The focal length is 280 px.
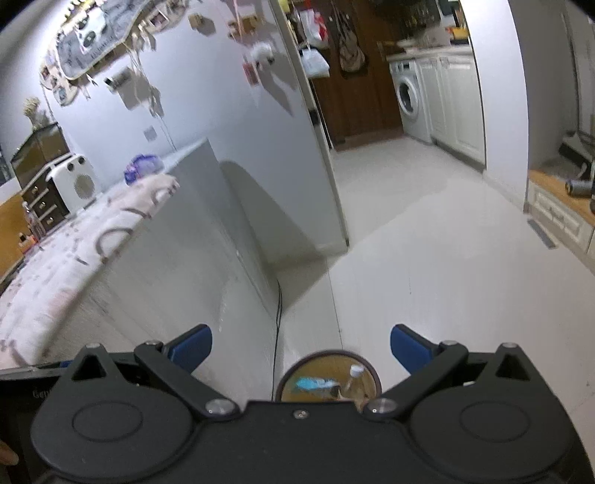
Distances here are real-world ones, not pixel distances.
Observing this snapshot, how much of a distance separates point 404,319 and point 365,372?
43.0 cm

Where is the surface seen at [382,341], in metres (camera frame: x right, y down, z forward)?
(0.283, 0.298, 0.934)

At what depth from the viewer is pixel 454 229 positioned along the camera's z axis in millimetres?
1285

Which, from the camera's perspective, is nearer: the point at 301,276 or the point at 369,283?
the point at 369,283

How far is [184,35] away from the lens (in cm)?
75.8

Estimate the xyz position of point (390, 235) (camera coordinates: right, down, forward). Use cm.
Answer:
(45.3, -12.1, 140.3)

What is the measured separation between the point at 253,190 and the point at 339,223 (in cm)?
43.5

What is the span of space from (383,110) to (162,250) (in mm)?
3098

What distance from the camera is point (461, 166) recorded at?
1797mm

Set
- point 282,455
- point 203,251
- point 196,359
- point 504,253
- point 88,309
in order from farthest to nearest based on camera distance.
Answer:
point 504,253 → point 203,251 → point 88,309 → point 196,359 → point 282,455

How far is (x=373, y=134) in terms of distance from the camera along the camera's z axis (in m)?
2.943

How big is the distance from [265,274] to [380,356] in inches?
22.42

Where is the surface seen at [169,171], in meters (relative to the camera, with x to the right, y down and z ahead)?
(-0.350, -0.226, 0.637)

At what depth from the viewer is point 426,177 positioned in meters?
1.801

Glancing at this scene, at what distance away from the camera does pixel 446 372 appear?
0.226 ft

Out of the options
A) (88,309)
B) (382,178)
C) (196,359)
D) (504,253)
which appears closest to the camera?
(196,359)

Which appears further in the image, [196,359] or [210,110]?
[210,110]

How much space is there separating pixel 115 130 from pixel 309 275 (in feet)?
3.885

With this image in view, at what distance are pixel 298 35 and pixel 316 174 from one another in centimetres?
212.9

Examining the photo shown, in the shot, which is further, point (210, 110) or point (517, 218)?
point (517, 218)

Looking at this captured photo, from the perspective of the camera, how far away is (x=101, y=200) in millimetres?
847

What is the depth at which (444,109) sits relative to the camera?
174.1 cm

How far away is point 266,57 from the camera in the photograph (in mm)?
817
